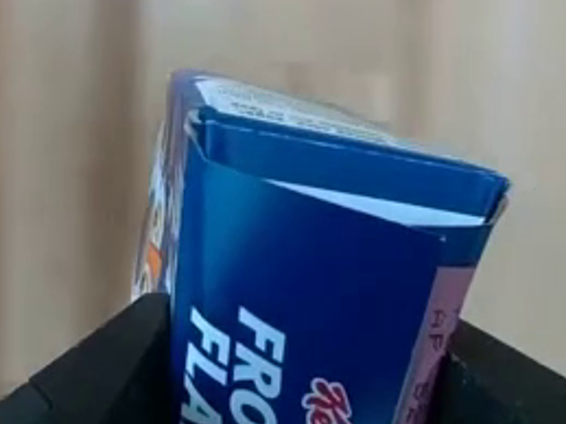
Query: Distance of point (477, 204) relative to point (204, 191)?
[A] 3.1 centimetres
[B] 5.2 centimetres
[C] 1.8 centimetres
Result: [A] 3.1 centimetres
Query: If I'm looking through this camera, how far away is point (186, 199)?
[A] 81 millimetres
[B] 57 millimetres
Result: [A] 81 millimetres
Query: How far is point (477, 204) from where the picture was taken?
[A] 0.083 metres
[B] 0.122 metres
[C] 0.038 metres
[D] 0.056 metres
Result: [A] 0.083 metres
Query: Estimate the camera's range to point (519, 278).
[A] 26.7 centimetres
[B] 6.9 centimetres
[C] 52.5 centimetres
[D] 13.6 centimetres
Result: [A] 26.7 centimetres
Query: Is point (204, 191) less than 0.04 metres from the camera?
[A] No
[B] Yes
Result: [A] No
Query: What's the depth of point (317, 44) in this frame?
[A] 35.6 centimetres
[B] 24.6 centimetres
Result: [B] 24.6 centimetres
